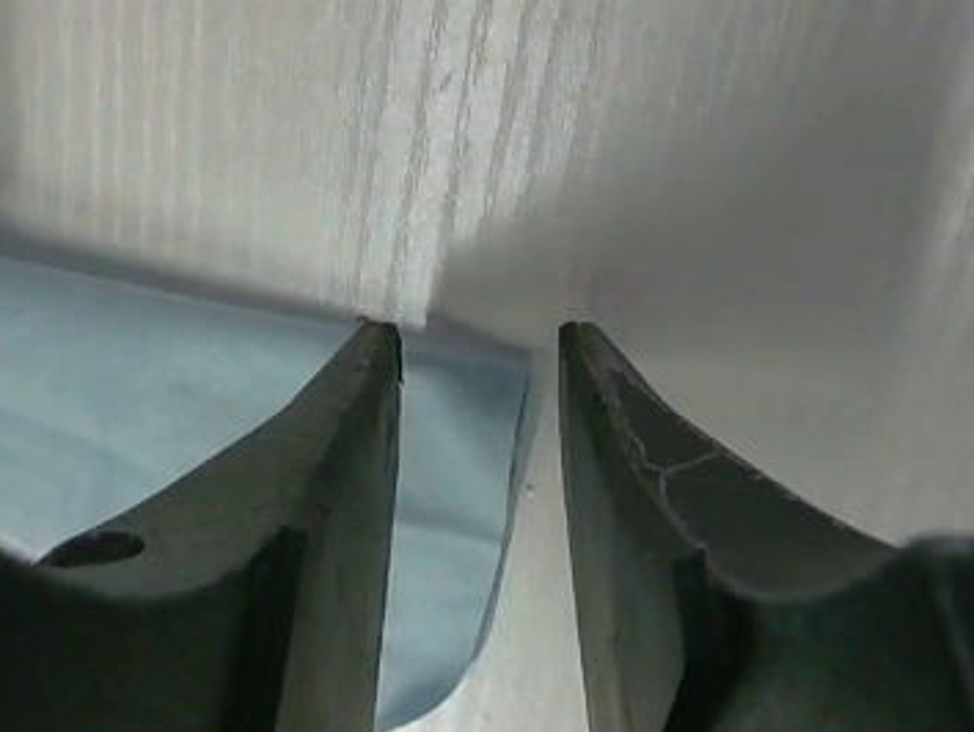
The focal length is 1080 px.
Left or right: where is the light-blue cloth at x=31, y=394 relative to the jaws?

Should be left.

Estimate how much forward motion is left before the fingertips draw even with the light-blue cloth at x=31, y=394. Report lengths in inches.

Still 0.5 inches.

